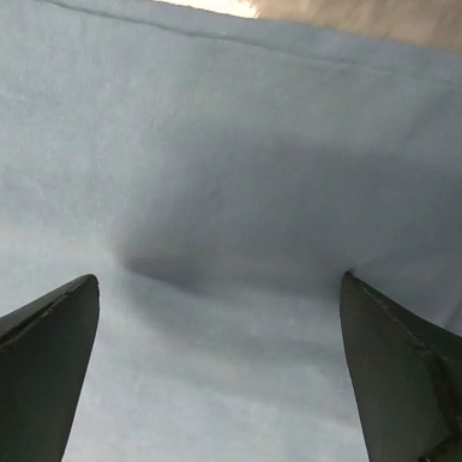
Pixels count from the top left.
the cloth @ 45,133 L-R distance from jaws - Left: 5.6 cm.
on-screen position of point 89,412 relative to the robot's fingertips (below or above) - Below.
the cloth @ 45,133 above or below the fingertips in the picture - Above.
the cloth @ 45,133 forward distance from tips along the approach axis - 3.7 cm.
